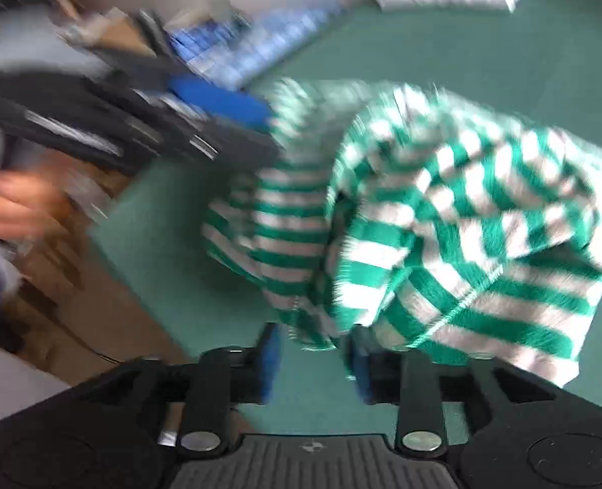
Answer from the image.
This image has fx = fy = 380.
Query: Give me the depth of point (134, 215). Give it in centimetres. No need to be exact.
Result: ~47 centimetres
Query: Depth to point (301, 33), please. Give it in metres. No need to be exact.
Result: ~0.71 metres
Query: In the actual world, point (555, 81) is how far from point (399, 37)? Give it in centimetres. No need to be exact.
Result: ~26 centimetres
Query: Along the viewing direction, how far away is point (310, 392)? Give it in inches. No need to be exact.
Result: ~9 inches
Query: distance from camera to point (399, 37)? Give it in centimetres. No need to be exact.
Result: ~50 centimetres
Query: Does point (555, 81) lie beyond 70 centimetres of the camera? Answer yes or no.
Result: No
